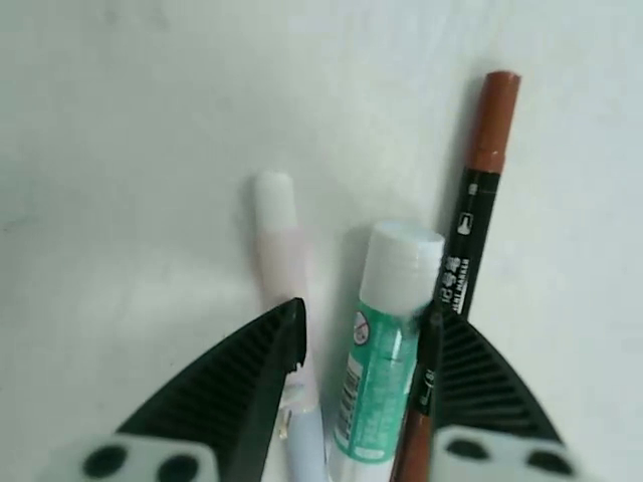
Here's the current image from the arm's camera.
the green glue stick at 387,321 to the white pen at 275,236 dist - 43 millimeters.
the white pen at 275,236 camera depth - 143 millimeters.
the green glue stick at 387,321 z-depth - 137 millimeters.
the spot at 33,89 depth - 129 millimeters.
